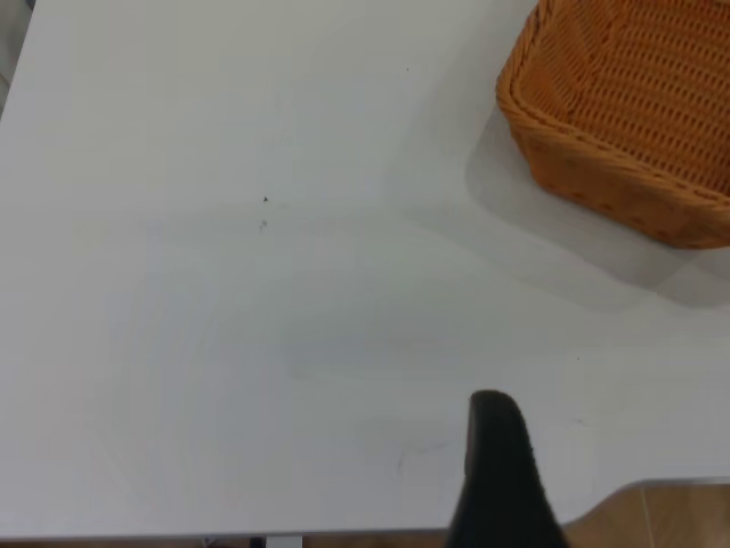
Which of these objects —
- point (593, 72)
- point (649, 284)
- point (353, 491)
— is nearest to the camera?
point (353, 491)

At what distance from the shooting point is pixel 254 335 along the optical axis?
459 millimetres

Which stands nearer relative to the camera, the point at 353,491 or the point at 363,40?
the point at 353,491

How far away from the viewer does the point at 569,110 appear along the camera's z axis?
51.9cm

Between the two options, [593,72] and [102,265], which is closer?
[102,265]

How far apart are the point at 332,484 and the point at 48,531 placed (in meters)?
0.167

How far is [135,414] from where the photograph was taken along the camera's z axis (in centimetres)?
43.9

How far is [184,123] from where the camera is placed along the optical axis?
21.30 inches

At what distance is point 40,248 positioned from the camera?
496 mm

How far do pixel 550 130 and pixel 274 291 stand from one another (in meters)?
0.205

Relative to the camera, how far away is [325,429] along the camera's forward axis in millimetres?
429

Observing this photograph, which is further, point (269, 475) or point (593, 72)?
point (593, 72)

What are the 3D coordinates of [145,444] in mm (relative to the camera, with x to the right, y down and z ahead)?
(-139, 99, 430)

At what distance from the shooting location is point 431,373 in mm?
442

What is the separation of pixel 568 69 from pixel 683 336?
0.204 metres

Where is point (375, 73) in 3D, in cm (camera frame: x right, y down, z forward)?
(0.2, -16.6, 55.9)

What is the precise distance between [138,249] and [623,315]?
332 mm

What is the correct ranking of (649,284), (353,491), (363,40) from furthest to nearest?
1. (363,40)
2. (649,284)
3. (353,491)

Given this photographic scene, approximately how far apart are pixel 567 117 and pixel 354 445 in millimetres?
286

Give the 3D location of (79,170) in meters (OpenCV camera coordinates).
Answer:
(-0.219, -0.083, 0.525)

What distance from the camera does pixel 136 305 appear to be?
1.551ft

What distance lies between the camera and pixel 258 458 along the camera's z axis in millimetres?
423

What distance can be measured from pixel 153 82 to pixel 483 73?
0.262m
